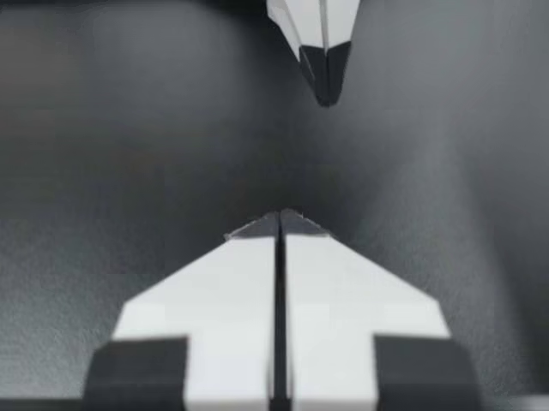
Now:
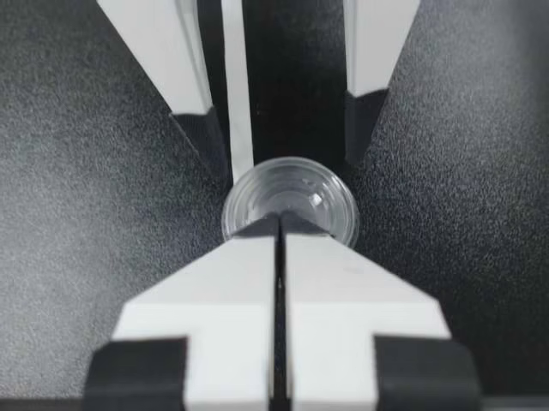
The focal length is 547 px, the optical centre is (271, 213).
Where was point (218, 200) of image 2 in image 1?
hidden
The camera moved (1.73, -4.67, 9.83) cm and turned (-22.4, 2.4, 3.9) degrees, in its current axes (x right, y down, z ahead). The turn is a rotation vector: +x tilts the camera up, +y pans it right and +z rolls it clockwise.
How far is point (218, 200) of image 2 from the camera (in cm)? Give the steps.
Match in image 1: hidden, so can't triangulate
Depth ~ 21.5 cm
